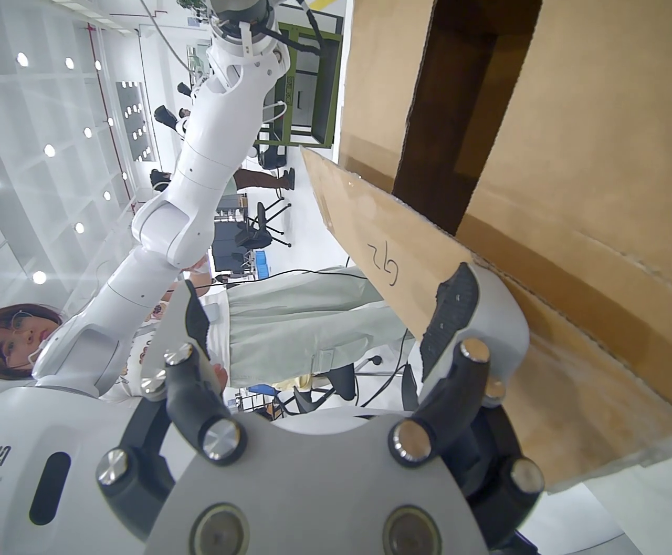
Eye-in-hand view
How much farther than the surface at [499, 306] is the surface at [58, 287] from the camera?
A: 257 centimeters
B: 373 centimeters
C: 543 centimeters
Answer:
B
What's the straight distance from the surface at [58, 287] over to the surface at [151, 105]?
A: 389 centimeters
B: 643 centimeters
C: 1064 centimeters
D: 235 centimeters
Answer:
A
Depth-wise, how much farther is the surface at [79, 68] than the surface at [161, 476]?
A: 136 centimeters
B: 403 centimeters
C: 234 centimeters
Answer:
B
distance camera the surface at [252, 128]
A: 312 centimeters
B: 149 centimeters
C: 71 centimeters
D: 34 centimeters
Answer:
D
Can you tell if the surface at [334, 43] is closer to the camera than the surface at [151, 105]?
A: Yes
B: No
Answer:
A
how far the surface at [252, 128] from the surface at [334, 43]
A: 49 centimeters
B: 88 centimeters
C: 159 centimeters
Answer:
C
